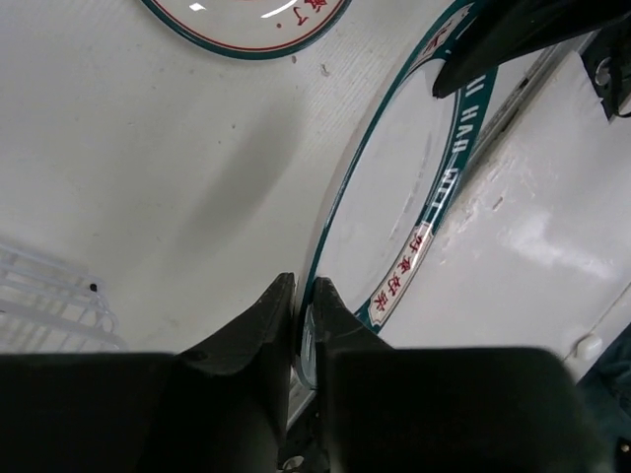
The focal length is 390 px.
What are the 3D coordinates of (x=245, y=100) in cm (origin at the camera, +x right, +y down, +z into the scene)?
(-5.6, -11.0, 29.7)

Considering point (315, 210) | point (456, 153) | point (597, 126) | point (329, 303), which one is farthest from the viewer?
point (597, 126)

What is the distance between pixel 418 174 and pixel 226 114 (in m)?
0.16

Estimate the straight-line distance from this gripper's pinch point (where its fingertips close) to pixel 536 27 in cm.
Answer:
13.8

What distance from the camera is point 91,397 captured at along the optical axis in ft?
0.10

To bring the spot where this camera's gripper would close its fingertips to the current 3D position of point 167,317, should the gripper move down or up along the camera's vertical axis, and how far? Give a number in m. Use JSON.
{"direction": "down", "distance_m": 0.052}

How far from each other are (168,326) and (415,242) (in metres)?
0.24

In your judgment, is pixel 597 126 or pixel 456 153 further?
pixel 597 126

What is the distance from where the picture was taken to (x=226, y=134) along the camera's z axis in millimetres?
302

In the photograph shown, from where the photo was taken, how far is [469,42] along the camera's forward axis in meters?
0.15

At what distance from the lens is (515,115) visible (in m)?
0.42

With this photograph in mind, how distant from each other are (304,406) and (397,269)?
0.32 meters

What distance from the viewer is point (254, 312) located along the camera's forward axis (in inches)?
4.09

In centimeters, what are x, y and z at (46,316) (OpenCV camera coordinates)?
(-21.5, 5.9, 30.3)

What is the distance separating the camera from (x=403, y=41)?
329 mm

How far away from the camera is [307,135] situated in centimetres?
33.0

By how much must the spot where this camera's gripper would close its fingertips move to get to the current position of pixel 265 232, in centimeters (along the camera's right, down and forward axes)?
(-4.2, -2.5, 20.2)

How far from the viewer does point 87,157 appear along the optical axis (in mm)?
269

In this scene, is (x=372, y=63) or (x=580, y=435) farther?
(x=372, y=63)

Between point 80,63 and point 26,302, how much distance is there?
0.18 m

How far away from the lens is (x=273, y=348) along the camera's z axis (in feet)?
0.30

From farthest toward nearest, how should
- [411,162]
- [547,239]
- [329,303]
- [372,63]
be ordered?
1. [547,239]
2. [372,63]
3. [411,162]
4. [329,303]

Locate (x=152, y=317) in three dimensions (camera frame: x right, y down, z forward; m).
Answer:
(-0.147, 0.067, 0.341)

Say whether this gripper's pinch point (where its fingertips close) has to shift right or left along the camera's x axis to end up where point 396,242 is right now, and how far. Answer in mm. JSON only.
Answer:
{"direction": "right", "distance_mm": 51}

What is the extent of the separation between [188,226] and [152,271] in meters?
0.05

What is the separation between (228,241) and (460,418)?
0.32 meters

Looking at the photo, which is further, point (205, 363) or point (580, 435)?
point (205, 363)
